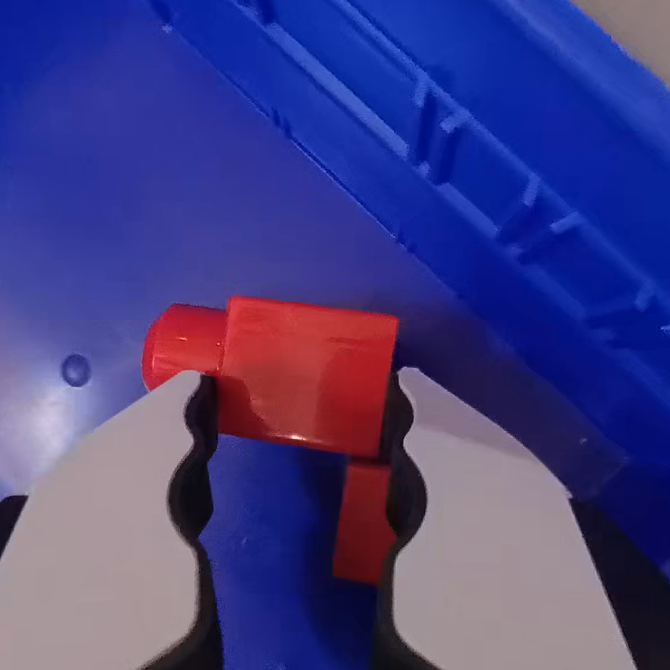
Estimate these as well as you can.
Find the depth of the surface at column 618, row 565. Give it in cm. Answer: 8.1 centimeters
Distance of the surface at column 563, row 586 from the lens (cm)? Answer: 7.7 centimeters
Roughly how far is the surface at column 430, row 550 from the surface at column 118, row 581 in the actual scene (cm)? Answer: 4.1 centimeters
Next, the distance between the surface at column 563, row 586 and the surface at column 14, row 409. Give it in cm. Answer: 16.9 centimeters
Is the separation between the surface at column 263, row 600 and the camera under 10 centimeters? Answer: no
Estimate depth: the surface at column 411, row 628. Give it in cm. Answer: 6.9 centimeters
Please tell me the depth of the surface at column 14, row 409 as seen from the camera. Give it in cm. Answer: 18.8 centimeters
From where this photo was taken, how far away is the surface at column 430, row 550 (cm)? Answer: 8.2 centimeters
